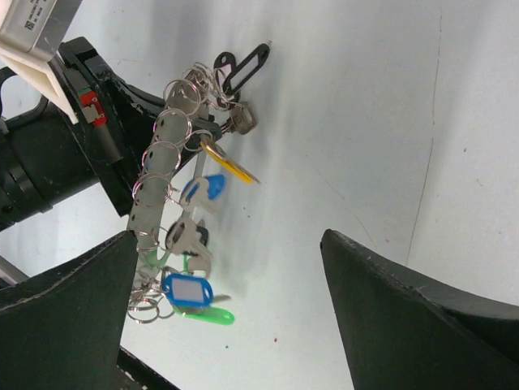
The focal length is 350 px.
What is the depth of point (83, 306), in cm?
9.3
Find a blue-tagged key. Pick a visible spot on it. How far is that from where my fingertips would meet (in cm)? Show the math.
Where the fingertips would meet: pixel (229, 236), depth ≈ 14.9 cm
Blue-tagged key: pixel (188, 292), depth ≈ 19.5 cm
Ahead = object depth - fingertip depth = 19.5 - 14.9 = 4.6 cm
Right of the fingertips ≈ -2.3 cm
Down from the fingertips ≈ 3.6 cm
Distance = √(ahead² + right² + down²) = √(4.6² + (-2.3)² + 3.6²) = 6.3 cm
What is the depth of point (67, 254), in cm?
44.4
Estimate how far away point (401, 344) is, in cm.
8.0
